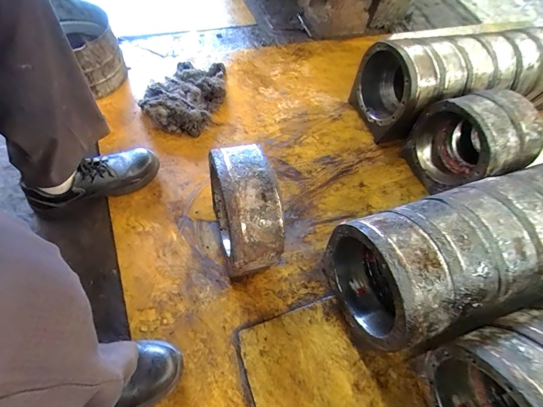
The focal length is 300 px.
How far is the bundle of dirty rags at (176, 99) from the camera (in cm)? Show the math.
Endpoints: (138, 102), (222, 102)
Real span: about 23.9 cm
Span in pixels = 222 - 138 = 84 px
Depth = focal length * real span / span in pixels = 300 * 23.9 / 84 = 85.4 cm
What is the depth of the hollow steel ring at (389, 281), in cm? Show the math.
Endpoints: (360, 218), (417, 344)
Real span: about 24.8 cm
Span in pixels = sqrt((417 - 360)^2 + (344 - 218)^2) = 138 px
Depth = focal length * real span / span in pixels = 300 * 24.8 / 138 = 53.9 cm
